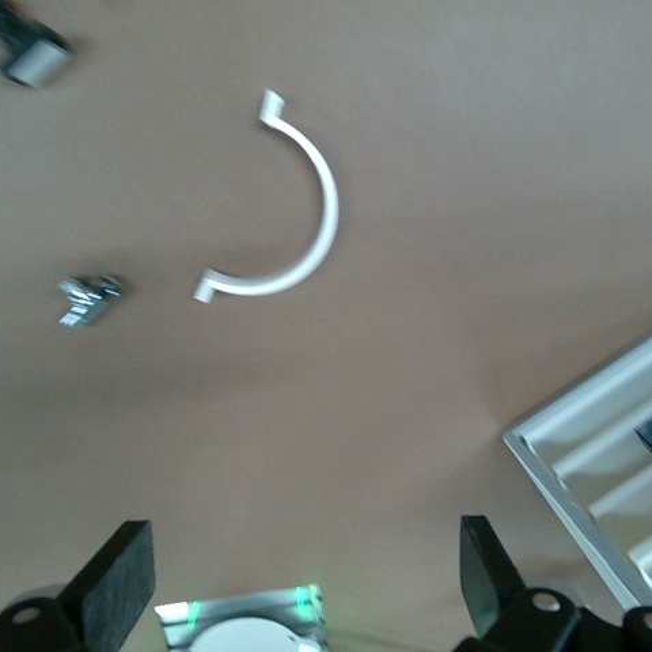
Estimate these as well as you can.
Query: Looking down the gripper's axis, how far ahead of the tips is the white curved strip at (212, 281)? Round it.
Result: 34 cm.
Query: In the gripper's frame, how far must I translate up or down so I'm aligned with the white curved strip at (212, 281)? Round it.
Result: 8 cm up.
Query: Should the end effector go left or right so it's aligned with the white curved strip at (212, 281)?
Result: Left.
